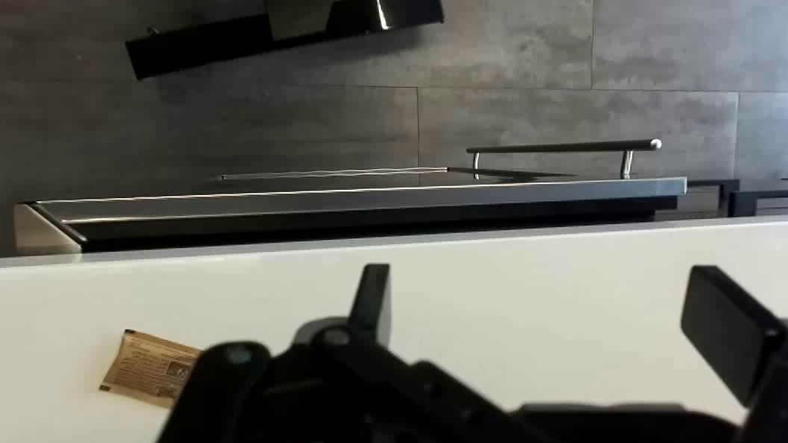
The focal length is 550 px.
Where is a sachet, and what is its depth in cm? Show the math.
Location: (149, 370)
Opposite edges: (140, 400), (159, 337)
Size in the image = √((159 - 140)² + (400 - 337)²) = 66 px
True size ≈ 5.1 cm
Depth = focal length · true size / size in the image = 550 · 5.1 / 66 = 42.5 cm
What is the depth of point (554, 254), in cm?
48.0
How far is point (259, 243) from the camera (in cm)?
48.5
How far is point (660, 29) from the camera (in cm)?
144.0
